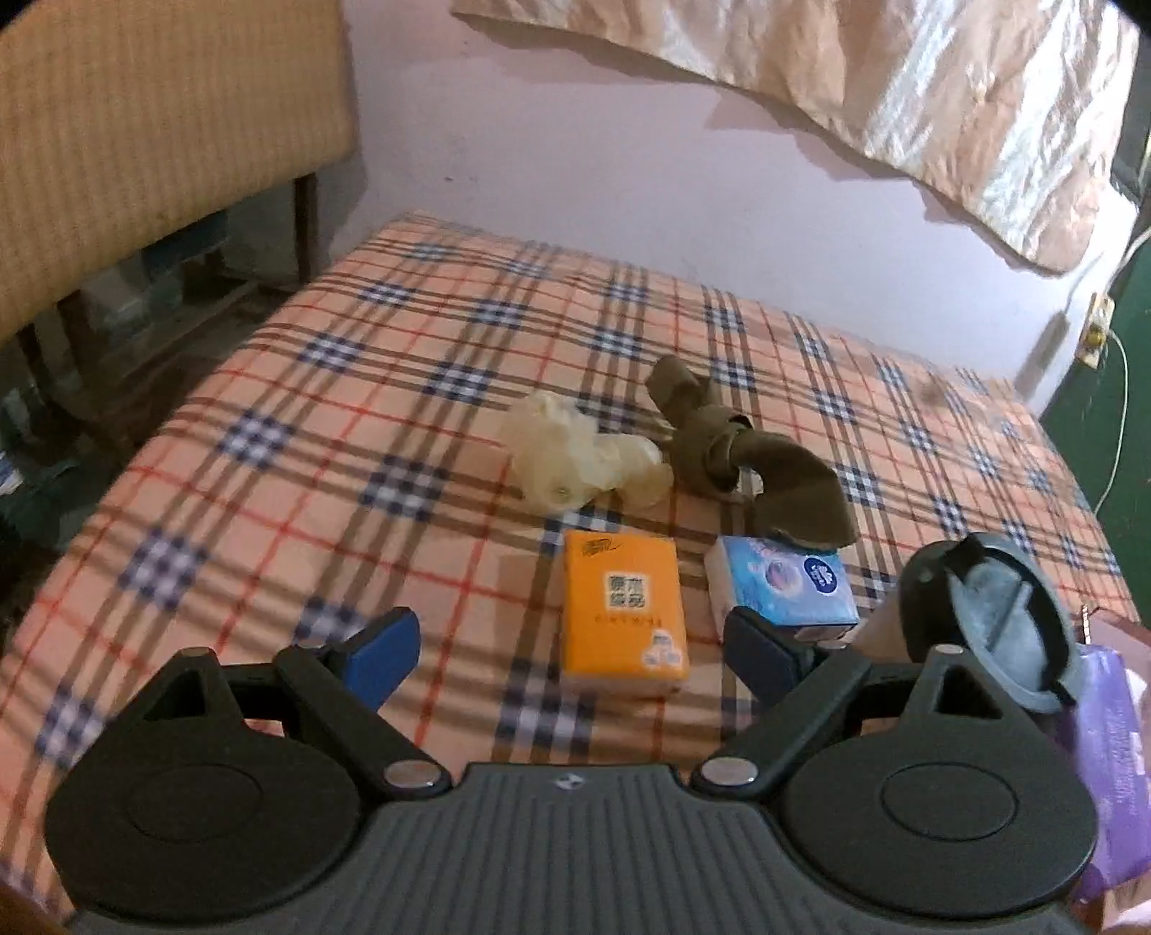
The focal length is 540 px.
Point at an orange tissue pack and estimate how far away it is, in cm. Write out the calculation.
Location: (623, 612)
Edges: (563, 608), (683, 612)
Size in pixels = √((683 - 563)² + (612 - 608)²) = 120 px
Physical size ≈ 5.4 cm
Depth = focal length × physical size / size in pixels = 540 × 5.4 / 120 = 24.3 cm
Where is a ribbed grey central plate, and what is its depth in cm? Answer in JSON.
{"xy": [576, 828], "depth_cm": 5.2}
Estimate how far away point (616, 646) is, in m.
0.217
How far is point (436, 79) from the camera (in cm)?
75.2
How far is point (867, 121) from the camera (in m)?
0.645
